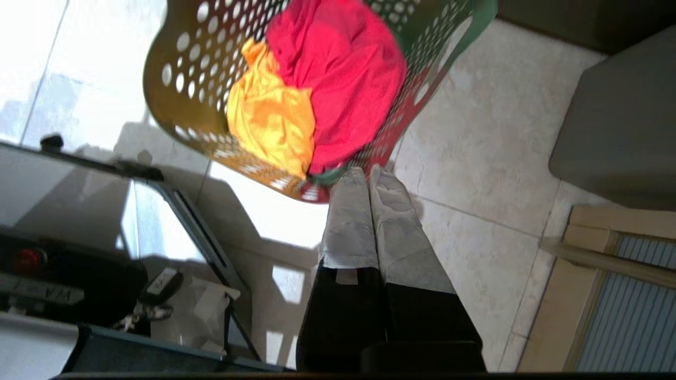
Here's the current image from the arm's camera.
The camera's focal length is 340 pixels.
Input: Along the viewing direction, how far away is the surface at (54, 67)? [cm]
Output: Approximately 64 cm.
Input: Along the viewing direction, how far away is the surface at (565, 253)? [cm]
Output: Approximately 61 cm.
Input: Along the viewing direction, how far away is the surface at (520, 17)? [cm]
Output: Approximately 64 cm.
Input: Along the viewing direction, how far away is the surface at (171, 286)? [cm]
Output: Approximately 34 cm.
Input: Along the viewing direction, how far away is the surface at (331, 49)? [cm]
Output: Approximately 51 cm.
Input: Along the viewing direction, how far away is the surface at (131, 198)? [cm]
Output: Approximately 40 cm.
